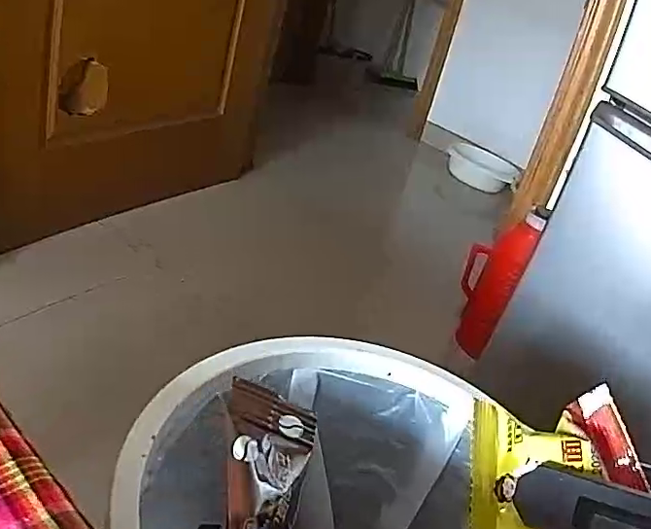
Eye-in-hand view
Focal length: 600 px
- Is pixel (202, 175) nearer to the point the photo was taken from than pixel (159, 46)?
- No
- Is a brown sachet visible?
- Yes
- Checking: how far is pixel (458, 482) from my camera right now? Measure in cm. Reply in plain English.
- Roughly 34.3 cm from the viewpoint.
